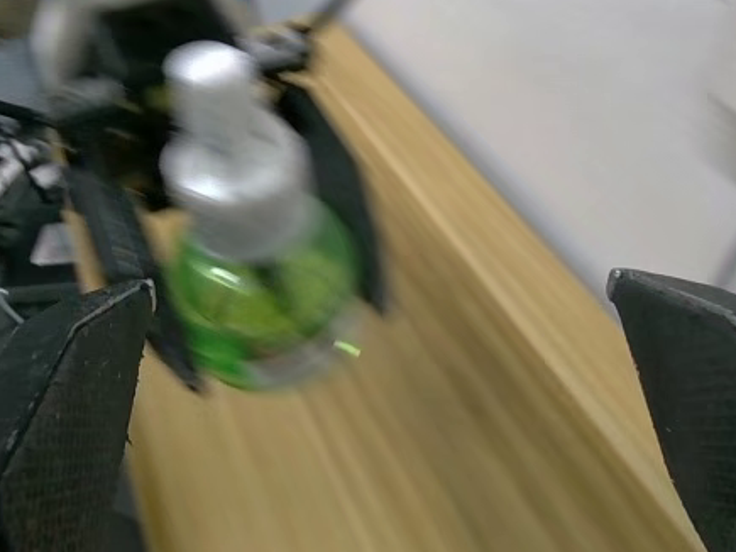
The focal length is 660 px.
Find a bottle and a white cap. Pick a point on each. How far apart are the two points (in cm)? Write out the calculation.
Bottle: at (263, 283), depth ≈ 14.8 cm
White cap: at (236, 165), depth ≈ 13.1 cm
Difference in the image plane ≈ 2.5 cm
Depth difference = 14.8 - 13.1 = 1.7 cm
Straight-line distance = √(difference in the image plane² + depth difference²) = √(2.5² + 1.7²) = 3.0 cm
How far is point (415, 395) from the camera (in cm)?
34.3
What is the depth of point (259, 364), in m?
0.155
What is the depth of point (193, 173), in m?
0.132
